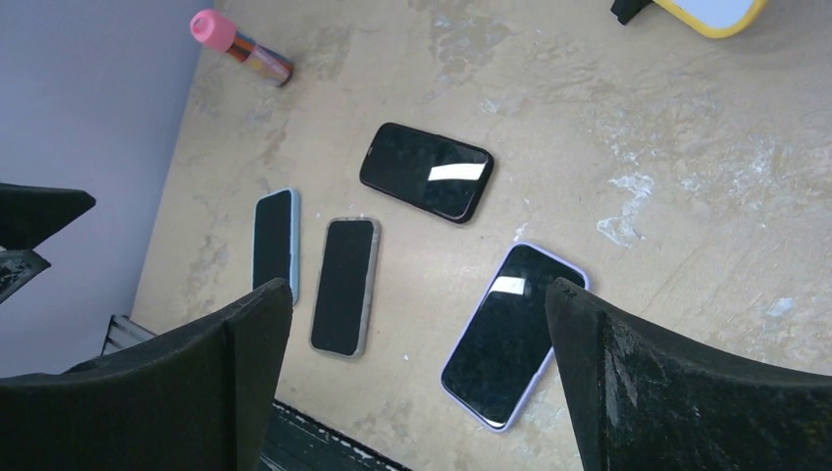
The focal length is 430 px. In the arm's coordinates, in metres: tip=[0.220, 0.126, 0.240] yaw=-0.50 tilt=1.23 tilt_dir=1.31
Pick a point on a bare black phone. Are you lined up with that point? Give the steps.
Bare black phone: at (423, 167)
Spot straight below the gripper: (583, 323)
Error right in the picture ≈ -0.138 m
Error up in the picture ≈ 0.161 m
Picture right, in the arm's axes = (cos(yaw), sin(yaw)) = (cos(-0.50), sin(-0.50)) = (0.878, -0.479)
Picture up, in the arm's axes = (-sin(yaw), cos(yaw)) = (0.479, 0.878)
Move = error right × picture right + error up × picture up = -0.138 × (0.878, -0.479) + 0.161 × (0.479, 0.878) = (-0.044, 0.207) m
Target = tip + move = (0.220, 0.126) + (-0.044, 0.207) = (0.176, 0.333) m
Distance to move = √((-0.044)² + 0.207²) = 0.212 m
Lined up (within 0.02 m)? 0.212 ≥ 0.02, so no
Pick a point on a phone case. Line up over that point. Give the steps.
Phone case: at (518, 406)
Spot straight below the gripper: (583, 323)
Error right in the picture ≈ -0.053 m
Error up in the picture ≈ -0.063 m
Picture right, in the arm's axes = (cos(yaw), sin(yaw)) = (cos(-0.50), sin(-0.50)) = (0.878, -0.479)
Picture up, in the arm's axes = (-sin(yaw), cos(yaw)) = (0.479, 0.878)
Move = error right × picture right + error up × picture up = -0.053 × (0.878, -0.479) + (-0.063) × (0.479, 0.878) = (-0.077, -0.030) m
Target = tip + move = (0.220, 0.126) + (-0.077, -0.030) = (0.143, 0.096) m
Distance to move = √((-0.077)² + (-0.030)²) = 0.083 m
Lined up already (within 0.02 m)? 0.083 ≥ 0.02, so no
